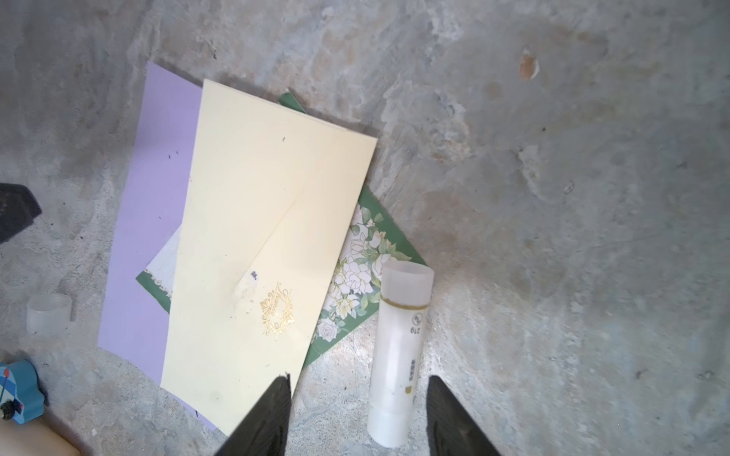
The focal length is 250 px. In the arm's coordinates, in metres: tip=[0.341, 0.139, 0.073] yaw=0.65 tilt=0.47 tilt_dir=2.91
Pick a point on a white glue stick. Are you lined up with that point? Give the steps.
White glue stick: pixel (398, 355)
Where the gripper would land: (375, 337)
Offset right in the image ~ 0.012 m
Offset up in the image ~ -0.007 m
Image right, in the arm's axes = (cos(yaw), sin(yaw)) = (cos(0.65), sin(0.65)) = (0.796, 0.605)
Image up, in the arm's axes = (-sin(yaw), cos(yaw)) = (-0.605, 0.796)
Move = offset right * image right + offset up * image up = 0.012 * (0.796, 0.605) + (-0.007) * (-0.605, 0.796) = (0.014, 0.002) m
Goal = tip + move = (0.341, 0.139) + (0.014, 0.002) = (0.355, 0.141) m
Distance to move = sqrt(0.014**2 + 0.002**2) = 0.014 m
Lined up (within 0.02 m)? 0.014 < 0.02, so yes
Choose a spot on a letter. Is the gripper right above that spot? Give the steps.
Letter: pixel (356, 284)
Where the gripper would land: (375, 337)
Offset right in the image ~ -0.015 m
Offset up in the image ~ 0.021 m
Image right, in the arm's axes = (cos(yaw), sin(yaw)) = (cos(0.65), sin(0.65)) = (0.796, 0.605)
Image up, in the arm's axes = (-sin(yaw), cos(yaw)) = (-0.605, 0.796)
Move = offset right * image right + offset up * image up = -0.015 * (0.796, 0.605) + 0.021 * (-0.605, 0.796) = (-0.025, 0.008) m
Goal = tip + move = (0.341, 0.139) + (-0.025, 0.008) = (0.316, 0.147) m
Distance to move = sqrt((-0.025)**2 + 0.008**2) = 0.026 m
Lined up (within 0.02 m)? 0.026 >= 0.02, so no
